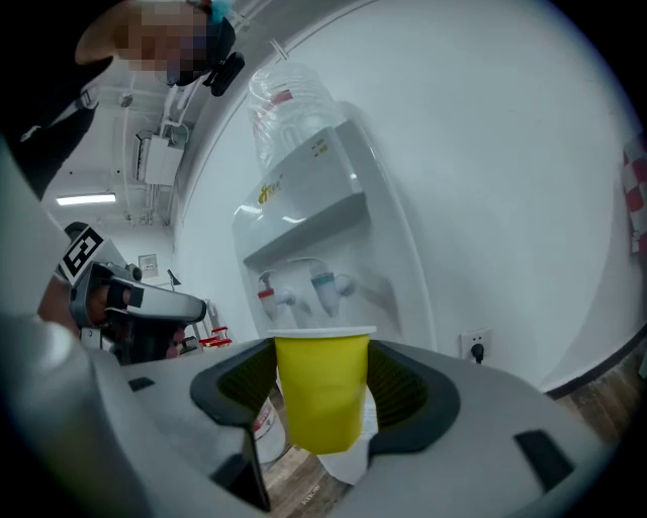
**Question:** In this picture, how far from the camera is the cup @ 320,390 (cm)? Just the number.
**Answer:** 8.1

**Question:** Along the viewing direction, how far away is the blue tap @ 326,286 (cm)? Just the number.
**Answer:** 15.2

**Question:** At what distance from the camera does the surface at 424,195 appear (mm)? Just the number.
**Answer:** 314

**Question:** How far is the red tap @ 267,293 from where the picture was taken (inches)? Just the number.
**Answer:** 8.3

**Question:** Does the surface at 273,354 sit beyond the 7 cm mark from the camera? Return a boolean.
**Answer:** True

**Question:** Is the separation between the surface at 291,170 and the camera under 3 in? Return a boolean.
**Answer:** False

